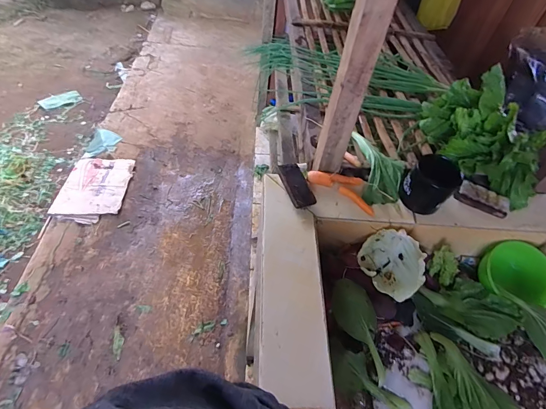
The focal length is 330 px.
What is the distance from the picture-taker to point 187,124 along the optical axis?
2.18 meters

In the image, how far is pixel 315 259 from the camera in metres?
0.55

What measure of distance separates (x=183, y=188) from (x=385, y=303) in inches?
57.13

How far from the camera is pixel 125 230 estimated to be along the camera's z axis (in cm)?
164.8

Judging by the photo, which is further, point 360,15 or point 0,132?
point 0,132

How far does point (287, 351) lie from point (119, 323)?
3.878 ft

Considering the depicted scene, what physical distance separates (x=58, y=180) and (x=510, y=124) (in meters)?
2.16

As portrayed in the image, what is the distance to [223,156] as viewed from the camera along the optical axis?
2024 mm

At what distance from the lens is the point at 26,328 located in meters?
1.33

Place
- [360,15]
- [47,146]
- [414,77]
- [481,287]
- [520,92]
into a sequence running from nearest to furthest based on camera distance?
[360,15]
[481,287]
[414,77]
[520,92]
[47,146]

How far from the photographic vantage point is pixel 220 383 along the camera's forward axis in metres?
0.30

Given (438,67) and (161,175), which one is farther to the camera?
(161,175)

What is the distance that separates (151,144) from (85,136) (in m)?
0.55

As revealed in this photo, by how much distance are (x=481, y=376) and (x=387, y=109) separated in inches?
23.89

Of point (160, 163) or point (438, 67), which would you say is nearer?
point (438, 67)

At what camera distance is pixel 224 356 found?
1338mm

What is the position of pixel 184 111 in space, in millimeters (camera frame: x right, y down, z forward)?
(-604, -642, 2264)

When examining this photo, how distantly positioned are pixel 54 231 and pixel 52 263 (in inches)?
7.28

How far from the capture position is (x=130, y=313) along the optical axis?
1410 millimetres

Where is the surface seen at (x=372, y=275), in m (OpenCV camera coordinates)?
(0.190, 0.133, 0.613)

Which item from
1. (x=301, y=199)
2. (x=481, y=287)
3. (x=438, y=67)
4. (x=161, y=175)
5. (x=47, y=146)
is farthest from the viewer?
(x=47, y=146)

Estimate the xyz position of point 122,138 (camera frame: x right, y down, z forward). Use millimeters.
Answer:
(-926, -408, 2033)

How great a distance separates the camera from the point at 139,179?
1849mm
